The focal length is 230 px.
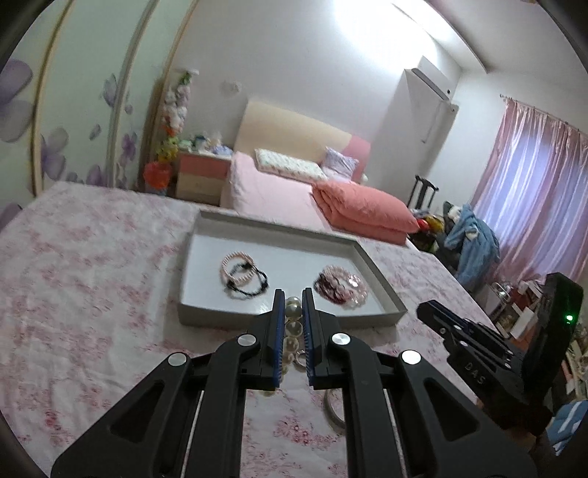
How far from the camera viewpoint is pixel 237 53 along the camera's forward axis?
1590 millimetres

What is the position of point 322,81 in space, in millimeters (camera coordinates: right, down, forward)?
(309, -1657, 1952)

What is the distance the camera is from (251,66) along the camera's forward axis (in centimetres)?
170.3

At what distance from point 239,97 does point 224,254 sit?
6.920 ft

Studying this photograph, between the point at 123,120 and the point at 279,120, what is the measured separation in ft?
4.78

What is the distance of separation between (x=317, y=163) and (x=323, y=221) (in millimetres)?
1191

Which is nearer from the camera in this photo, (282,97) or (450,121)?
(282,97)

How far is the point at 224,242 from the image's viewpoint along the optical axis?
1.208 feet

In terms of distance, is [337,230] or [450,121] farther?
[450,121]

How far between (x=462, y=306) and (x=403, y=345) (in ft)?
1.12

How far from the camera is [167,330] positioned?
0.20m

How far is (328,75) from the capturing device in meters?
1.92

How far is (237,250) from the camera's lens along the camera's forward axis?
0.36 metres

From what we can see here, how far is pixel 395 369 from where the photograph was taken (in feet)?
0.21

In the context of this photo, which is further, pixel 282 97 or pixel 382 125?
pixel 382 125

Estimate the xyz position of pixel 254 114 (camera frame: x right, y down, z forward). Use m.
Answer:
(-0.381, -1.201, 1.945)

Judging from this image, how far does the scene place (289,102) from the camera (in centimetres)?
201.1

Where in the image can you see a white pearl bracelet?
[293, 325]
